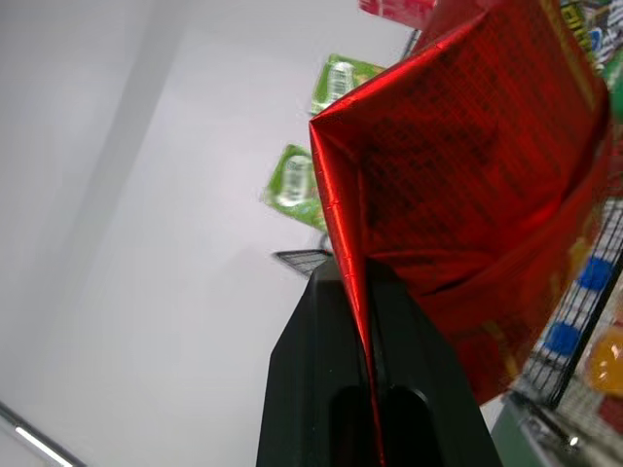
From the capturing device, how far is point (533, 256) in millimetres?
122

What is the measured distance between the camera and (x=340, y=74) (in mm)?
390

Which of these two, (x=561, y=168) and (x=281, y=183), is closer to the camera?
(x=561, y=168)

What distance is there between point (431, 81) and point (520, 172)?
48mm

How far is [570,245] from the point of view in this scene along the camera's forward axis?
13.1cm

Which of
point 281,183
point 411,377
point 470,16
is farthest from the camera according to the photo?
point 281,183

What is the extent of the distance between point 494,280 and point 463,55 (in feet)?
0.21

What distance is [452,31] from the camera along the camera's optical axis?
9.1cm

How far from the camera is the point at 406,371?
0.06m

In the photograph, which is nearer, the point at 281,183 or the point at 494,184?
the point at 494,184

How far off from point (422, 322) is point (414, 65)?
0.183ft

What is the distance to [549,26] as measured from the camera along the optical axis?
4.17 inches

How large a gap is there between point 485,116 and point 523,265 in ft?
0.16

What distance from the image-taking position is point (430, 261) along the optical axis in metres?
0.11

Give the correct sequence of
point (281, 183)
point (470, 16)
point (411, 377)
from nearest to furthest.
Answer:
point (411, 377) → point (470, 16) → point (281, 183)

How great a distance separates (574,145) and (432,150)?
0.213 ft

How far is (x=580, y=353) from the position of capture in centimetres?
35.0

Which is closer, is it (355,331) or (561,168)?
(355,331)

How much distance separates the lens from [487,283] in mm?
113

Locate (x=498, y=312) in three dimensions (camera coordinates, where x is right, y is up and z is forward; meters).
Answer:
(0.056, -0.023, 0.115)

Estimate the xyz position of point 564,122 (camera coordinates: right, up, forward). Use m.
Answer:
(0.082, 0.037, 0.123)

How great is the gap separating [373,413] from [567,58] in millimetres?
120

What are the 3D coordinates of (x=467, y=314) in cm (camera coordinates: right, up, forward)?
(4.5, -2.3, 11.2)
